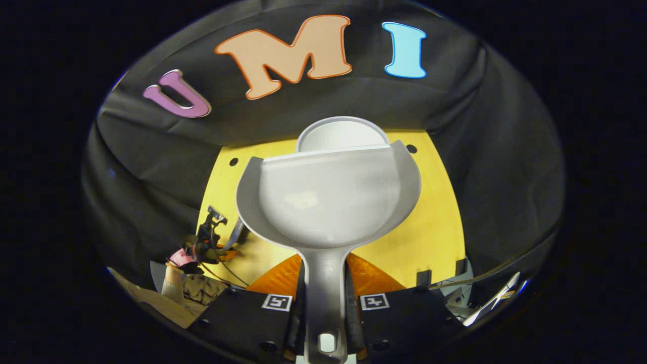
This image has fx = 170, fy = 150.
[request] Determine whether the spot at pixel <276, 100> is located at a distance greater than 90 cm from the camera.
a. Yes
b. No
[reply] b
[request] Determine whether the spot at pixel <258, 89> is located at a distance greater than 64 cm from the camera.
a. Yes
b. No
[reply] b
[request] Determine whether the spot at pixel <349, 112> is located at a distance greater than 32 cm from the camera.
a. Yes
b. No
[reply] a
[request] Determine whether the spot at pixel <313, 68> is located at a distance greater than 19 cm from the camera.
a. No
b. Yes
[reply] b
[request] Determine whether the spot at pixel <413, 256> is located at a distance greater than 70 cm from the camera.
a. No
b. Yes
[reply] a
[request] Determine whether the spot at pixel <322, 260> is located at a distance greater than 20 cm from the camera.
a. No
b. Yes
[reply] a
